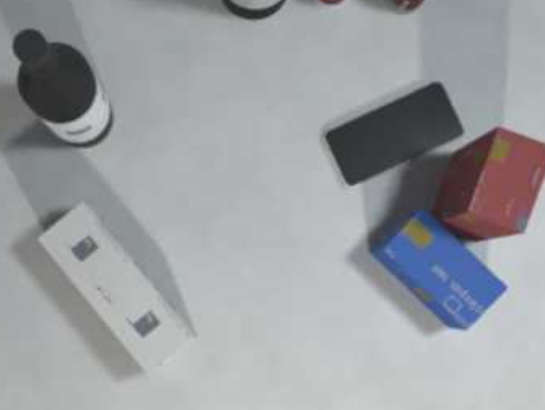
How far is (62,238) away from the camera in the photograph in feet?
3.029

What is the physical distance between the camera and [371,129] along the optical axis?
3.391ft

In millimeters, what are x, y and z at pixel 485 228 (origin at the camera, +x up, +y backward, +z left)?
(-26, -927, -229)

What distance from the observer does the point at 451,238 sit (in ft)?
3.146

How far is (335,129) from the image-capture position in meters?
1.030

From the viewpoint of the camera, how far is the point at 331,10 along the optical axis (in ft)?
3.457

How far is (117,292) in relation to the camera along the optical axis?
3.024 feet

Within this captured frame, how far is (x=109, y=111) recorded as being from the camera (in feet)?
3.227

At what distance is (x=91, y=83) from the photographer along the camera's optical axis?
83.8 centimetres

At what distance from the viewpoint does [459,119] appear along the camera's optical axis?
3.421 feet
